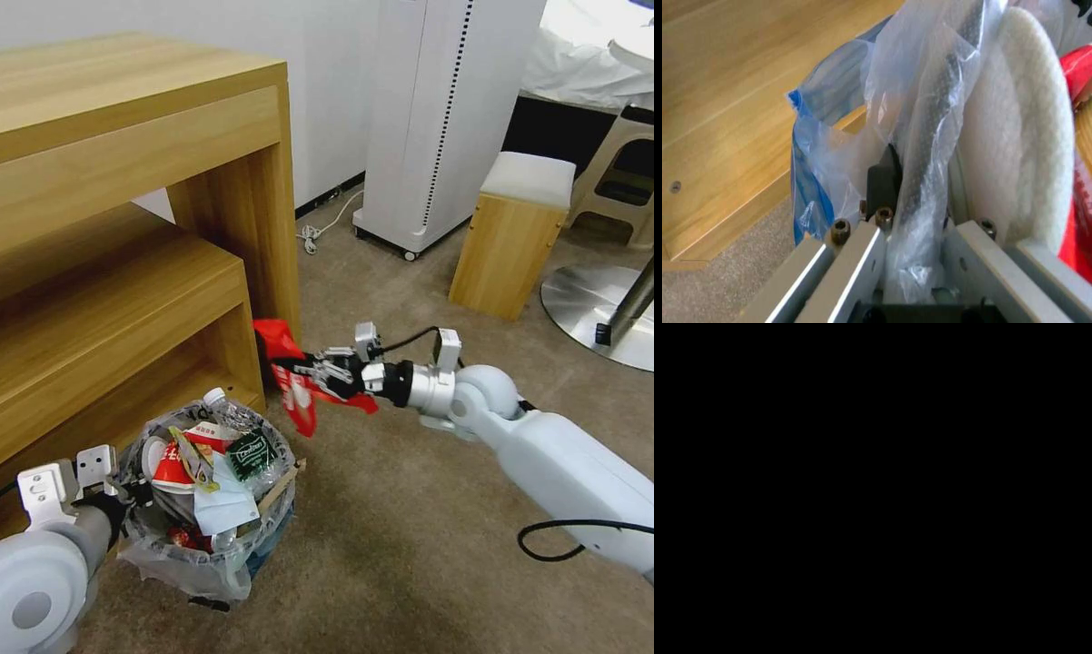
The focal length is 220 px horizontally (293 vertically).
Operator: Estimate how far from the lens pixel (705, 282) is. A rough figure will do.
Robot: approx. 14in
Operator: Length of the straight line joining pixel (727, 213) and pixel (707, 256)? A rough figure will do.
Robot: approx. 4in
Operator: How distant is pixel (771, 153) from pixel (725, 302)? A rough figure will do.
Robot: approx. 8in
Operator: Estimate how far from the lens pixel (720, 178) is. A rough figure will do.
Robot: approx. 12in
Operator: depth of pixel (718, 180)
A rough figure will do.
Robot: approx. 12in
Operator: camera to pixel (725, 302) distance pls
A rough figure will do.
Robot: approx. 14in
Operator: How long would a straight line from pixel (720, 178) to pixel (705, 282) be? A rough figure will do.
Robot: approx. 6in
